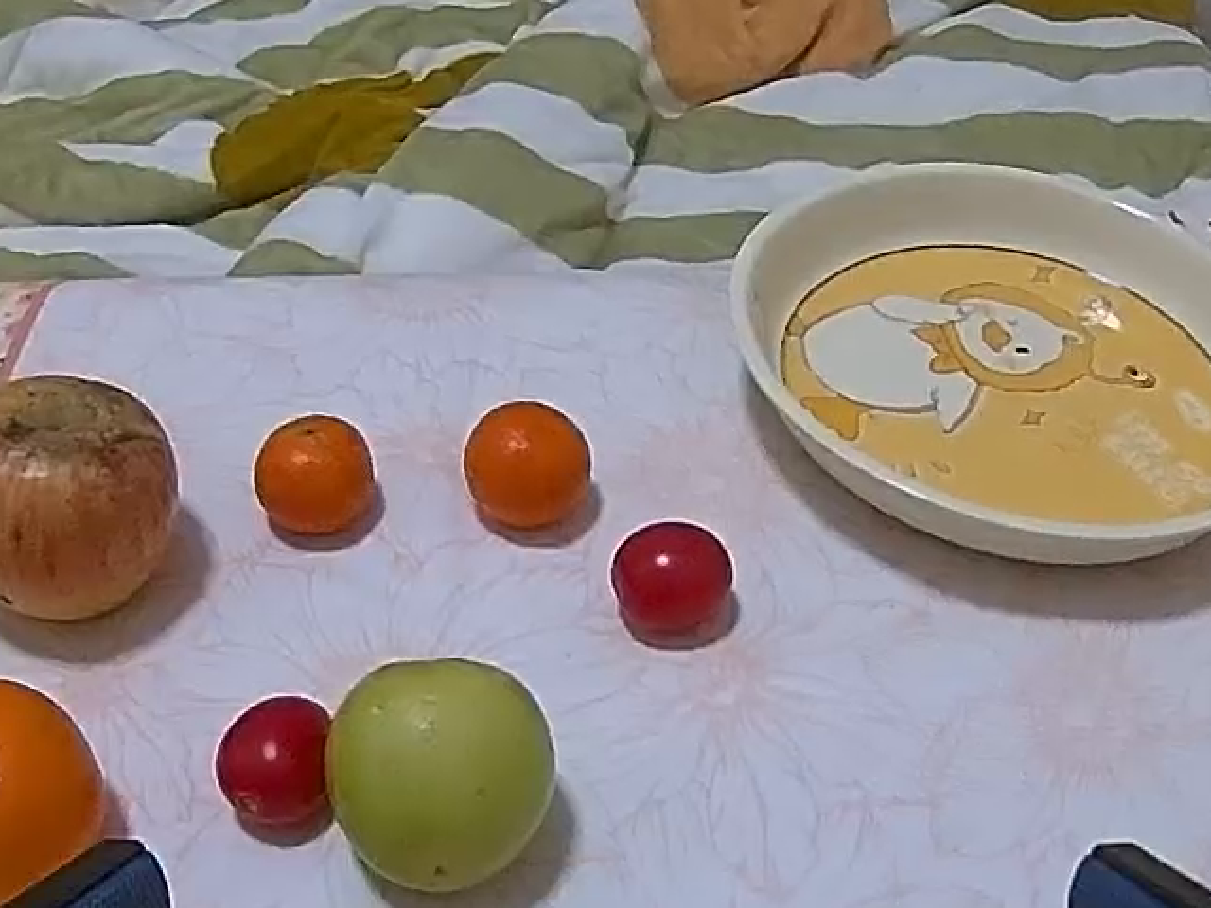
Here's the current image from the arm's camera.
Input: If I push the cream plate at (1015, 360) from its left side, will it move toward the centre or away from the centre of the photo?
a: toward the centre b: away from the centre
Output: b
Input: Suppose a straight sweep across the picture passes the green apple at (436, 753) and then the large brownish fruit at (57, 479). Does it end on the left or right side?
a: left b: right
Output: a
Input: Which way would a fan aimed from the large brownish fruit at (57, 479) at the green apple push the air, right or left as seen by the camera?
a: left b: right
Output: b
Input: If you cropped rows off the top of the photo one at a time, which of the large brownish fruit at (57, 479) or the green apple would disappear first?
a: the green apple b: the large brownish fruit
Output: b
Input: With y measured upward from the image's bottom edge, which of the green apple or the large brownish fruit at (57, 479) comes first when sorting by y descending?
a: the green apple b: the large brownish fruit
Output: b
